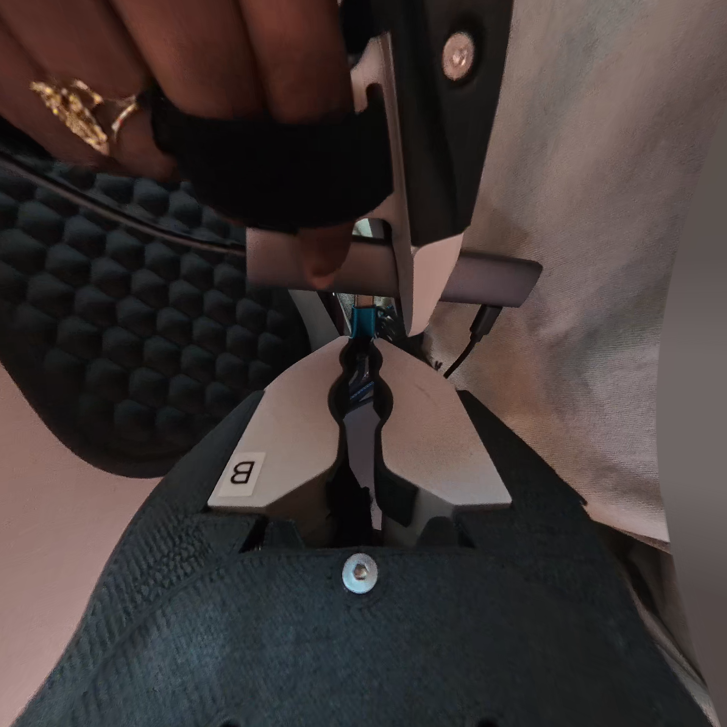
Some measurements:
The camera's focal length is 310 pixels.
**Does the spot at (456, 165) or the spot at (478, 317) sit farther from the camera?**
The spot at (478, 317) lies farther out.

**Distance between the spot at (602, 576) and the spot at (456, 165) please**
Around 3.3 inches, point to point.

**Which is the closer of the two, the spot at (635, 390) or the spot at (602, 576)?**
It's the spot at (602, 576).

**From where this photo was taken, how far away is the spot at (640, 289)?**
5.2 inches from the camera.

